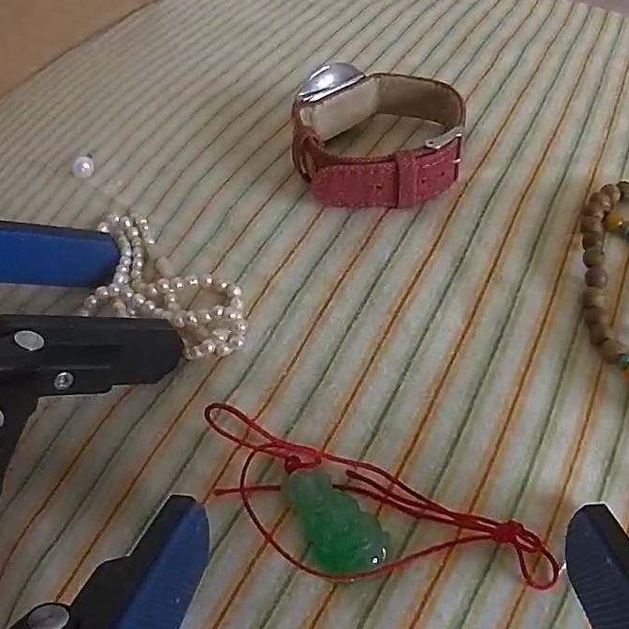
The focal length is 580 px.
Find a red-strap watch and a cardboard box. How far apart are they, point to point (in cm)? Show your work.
Red-strap watch: pixel (336, 100), depth: about 18.6 cm
Cardboard box: pixel (10, 2), depth: about 20.7 cm
Offset across the image: about 19.0 cm
Depth offset = 20.7 - 18.6 = 2.1 cm
Distance = sqrt(offset across the image^2 + depth offset^2) = sqrt(19.0^2 + 2.1^2) = 19.1 cm
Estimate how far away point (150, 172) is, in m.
0.194
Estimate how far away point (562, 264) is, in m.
0.165
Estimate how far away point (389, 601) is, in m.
0.118
